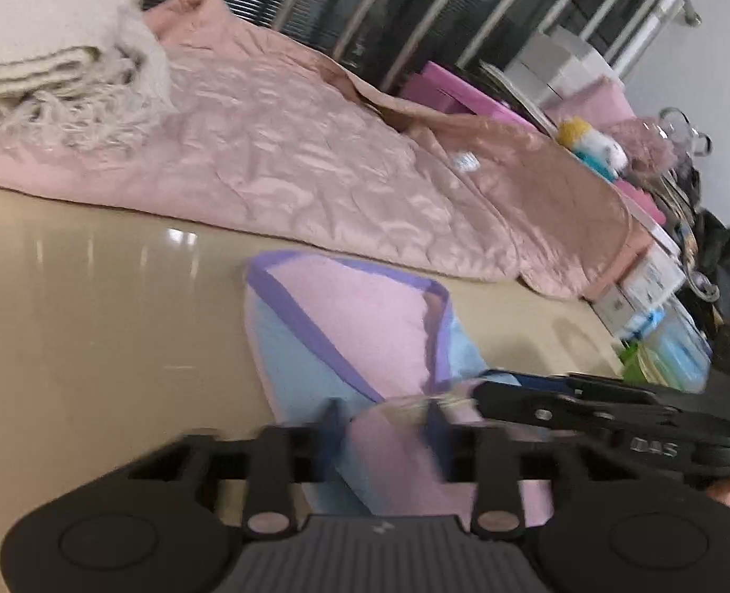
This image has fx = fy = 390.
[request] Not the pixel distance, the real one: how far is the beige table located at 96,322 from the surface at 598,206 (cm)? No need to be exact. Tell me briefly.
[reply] Looks like 52 centimetres.
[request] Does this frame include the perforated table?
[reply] No
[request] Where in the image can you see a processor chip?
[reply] This image doesn't seem to have a processor chip in it.
